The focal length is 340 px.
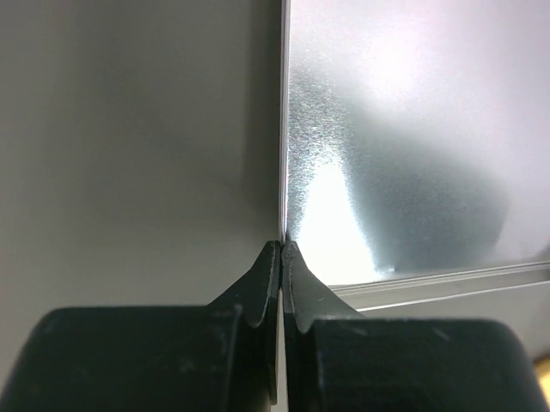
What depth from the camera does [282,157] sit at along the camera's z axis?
0.500 feet

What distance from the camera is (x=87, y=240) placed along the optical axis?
0.139 m

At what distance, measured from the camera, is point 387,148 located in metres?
0.168

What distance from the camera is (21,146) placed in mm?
120

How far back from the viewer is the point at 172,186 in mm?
141

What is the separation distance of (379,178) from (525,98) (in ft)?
0.310

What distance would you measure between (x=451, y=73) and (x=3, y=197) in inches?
7.95

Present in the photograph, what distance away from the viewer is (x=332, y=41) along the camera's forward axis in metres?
0.141

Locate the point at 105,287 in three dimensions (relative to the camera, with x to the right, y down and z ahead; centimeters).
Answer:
(-7.8, 3.6, 14.9)

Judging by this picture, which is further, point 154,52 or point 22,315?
point 22,315

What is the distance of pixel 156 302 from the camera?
6.31 inches

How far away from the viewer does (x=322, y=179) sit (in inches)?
6.40

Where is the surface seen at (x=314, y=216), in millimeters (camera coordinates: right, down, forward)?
(17, 5, 168)

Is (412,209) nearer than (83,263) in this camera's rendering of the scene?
No

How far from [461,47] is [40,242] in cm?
20.7

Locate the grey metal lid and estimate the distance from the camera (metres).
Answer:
(387,129), 0.164 metres

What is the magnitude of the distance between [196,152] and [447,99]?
0.415ft

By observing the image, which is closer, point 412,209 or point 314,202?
point 314,202
